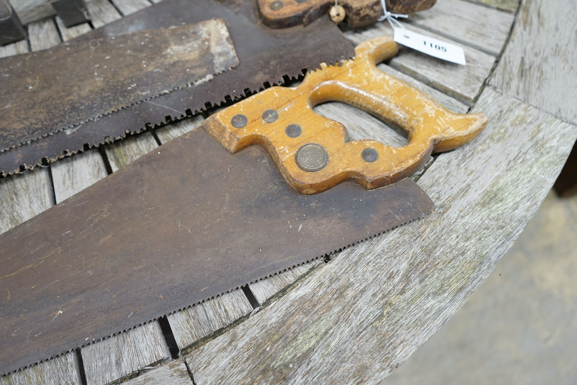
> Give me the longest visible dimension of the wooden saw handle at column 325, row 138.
19.1 centimetres
